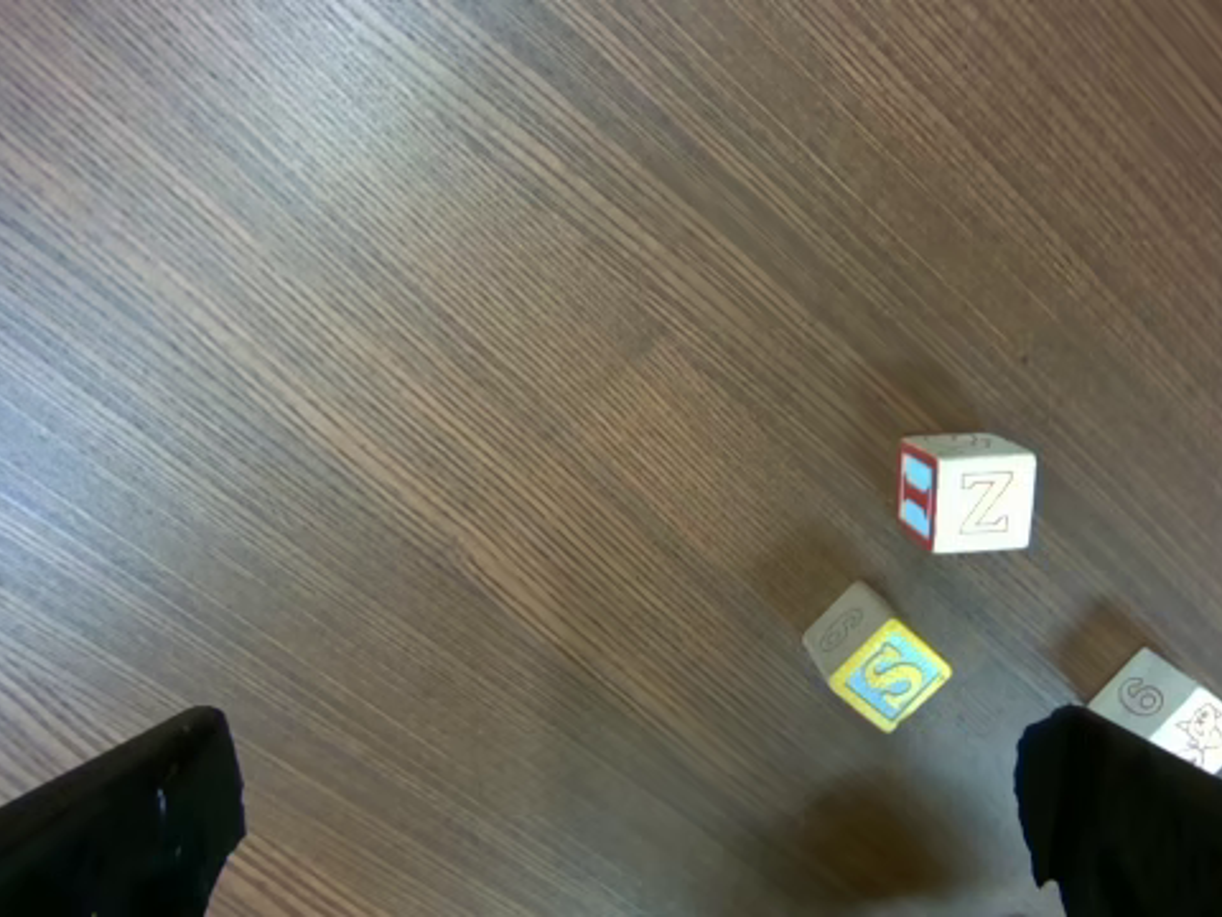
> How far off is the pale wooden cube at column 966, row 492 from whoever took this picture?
24.4 centimeters
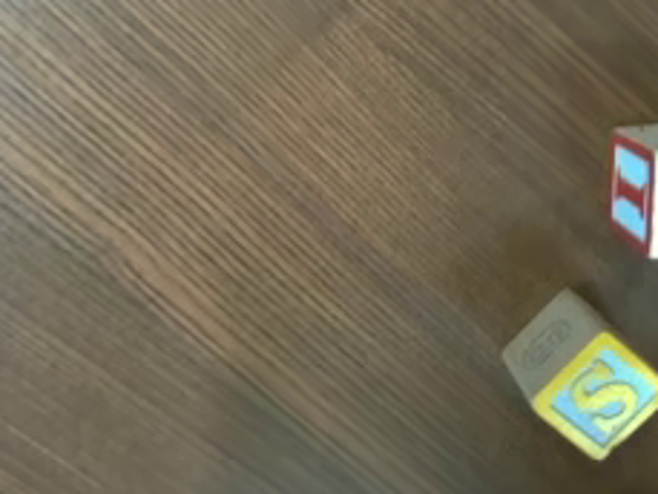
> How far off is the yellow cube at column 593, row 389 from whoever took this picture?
25.4 centimeters
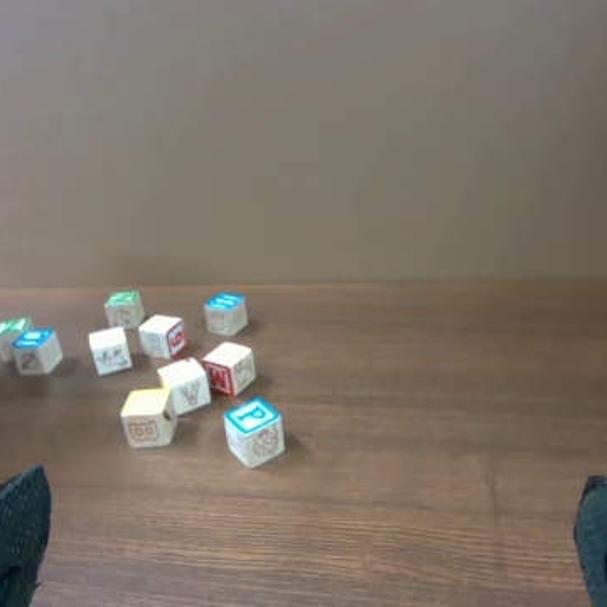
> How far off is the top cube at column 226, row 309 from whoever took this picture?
52.8 centimeters
